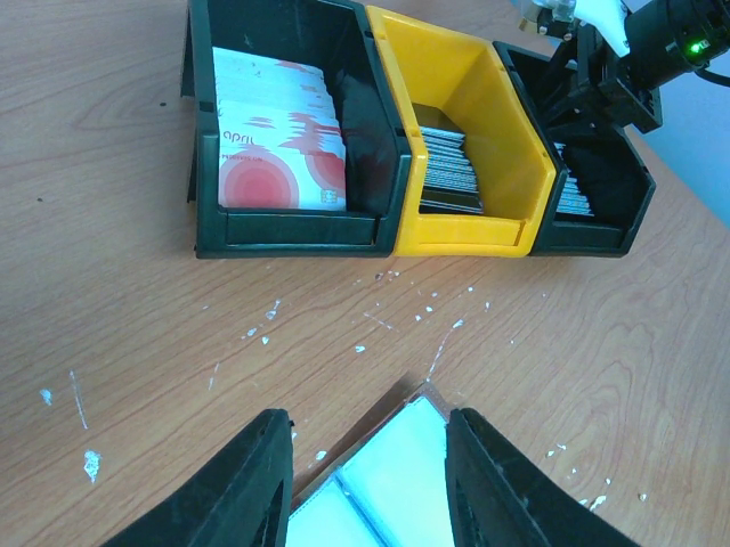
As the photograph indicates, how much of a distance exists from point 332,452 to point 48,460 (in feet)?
0.437

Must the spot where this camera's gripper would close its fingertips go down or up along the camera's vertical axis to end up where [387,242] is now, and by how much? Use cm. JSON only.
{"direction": "up", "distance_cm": 5.5}

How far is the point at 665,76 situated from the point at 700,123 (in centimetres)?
35.1

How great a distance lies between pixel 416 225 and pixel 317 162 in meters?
0.080

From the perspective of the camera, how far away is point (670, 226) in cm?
51.2

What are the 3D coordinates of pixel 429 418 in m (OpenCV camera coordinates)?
(0.040, 0.084, 0.260)

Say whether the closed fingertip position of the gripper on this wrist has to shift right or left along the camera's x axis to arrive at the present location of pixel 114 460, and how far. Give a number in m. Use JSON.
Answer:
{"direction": "left", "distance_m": 0.115}

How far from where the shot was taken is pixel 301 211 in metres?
0.250

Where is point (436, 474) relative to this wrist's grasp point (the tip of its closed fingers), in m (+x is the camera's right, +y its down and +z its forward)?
(0.040, 0.076, 0.152)

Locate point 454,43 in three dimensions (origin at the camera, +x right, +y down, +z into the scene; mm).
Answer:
(76, -188, 361)

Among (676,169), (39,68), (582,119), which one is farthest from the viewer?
(676,169)

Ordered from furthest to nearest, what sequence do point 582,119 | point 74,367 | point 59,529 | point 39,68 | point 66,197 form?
point 582,119, point 39,68, point 66,197, point 74,367, point 59,529

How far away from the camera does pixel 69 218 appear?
24.7cm

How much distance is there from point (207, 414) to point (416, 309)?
15.3 centimetres

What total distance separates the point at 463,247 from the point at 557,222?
0.297 feet

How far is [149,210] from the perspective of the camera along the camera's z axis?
0.268m

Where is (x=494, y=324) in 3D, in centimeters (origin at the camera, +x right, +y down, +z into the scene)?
(10.0, 3.7, 33.5)

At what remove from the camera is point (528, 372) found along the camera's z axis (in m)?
0.327

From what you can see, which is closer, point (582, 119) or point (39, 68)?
point (39, 68)

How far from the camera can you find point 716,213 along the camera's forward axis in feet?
1.982

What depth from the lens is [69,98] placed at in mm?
281

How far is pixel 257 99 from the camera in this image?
30.6 cm

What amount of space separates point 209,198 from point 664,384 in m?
0.395

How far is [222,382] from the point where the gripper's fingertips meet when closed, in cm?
16.4

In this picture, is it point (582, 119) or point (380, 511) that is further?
point (582, 119)

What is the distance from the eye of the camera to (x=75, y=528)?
188 mm

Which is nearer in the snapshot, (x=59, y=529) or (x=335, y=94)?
(x=59, y=529)
